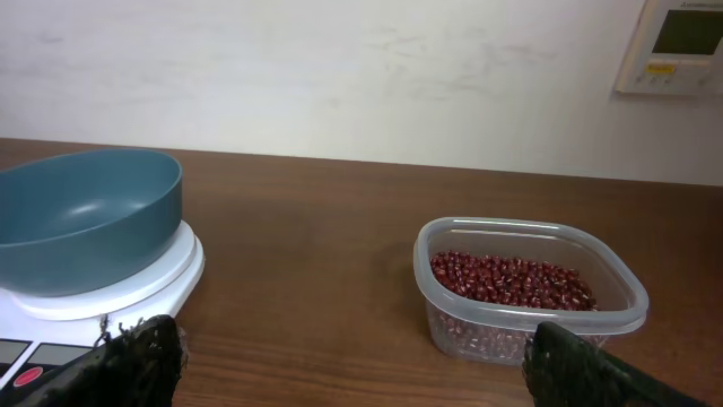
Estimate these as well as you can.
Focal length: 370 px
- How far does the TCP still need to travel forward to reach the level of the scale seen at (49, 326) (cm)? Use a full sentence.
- The forward offset of the scale seen at (49, 326) from the gripper's fingertips along the tool axis is 13.8 centimetres.
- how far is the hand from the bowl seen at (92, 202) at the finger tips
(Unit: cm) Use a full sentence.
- From the end effector fingertips to the bowl seen at (92, 202) it is 38.7 centimetres.
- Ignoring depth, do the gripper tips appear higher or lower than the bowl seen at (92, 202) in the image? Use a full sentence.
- In the image, the gripper tips appear lower than the bowl seen at (92, 202).
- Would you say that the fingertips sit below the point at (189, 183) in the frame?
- Yes.
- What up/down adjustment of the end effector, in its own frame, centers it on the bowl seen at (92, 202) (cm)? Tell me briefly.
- It's 8.2 centimetres down.
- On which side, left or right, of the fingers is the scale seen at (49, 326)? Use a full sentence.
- To bring the tool in line with the scale seen at (49, 326), nudge it left.
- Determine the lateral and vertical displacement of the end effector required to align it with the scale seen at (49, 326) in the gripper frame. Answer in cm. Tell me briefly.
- Shift 23.5 centimetres left and 12.8 centimetres down.
